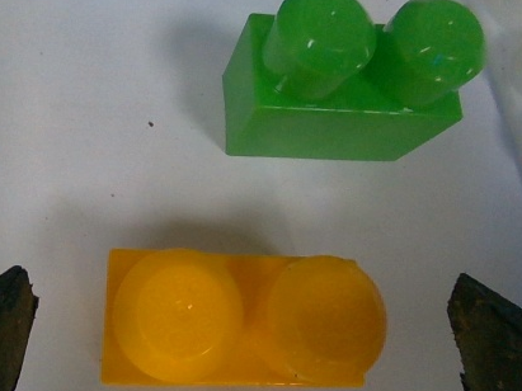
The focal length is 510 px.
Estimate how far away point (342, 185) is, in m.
0.17
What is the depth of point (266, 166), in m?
0.17
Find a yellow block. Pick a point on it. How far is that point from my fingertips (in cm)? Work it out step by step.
Where the fingertips would meet: at (240, 286), depth: about 10.2 cm
Yellow block: at (194, 319), depth: about 9.7 cm
Forward = object depth - fingertip depth = 9.7 - 10.2 = -0.5 cm
Right of the fingertips: about -0.9 cm
Down from the fingertips: about 0.6 cm
Straight-line distance = sqrt(forward^2 + right^2 + down^2) = sqrt((-0.5)^2 + (-0.9)^2 + 0.6^2) = 1.2 cm
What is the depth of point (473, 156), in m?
0.19
